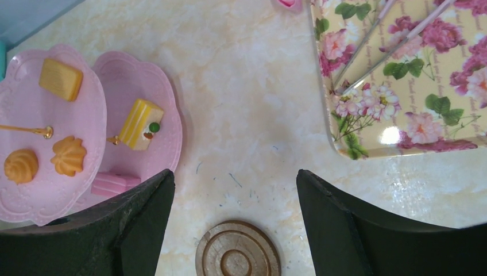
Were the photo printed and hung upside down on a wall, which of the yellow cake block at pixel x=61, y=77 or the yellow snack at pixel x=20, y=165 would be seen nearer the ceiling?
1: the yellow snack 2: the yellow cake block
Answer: 1
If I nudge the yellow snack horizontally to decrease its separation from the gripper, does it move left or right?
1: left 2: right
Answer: 2
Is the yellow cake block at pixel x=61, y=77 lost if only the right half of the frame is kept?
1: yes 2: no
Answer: 1
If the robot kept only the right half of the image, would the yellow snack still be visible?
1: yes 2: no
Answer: 2
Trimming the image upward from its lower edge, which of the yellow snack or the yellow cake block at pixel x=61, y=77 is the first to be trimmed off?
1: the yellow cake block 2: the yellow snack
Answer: 2
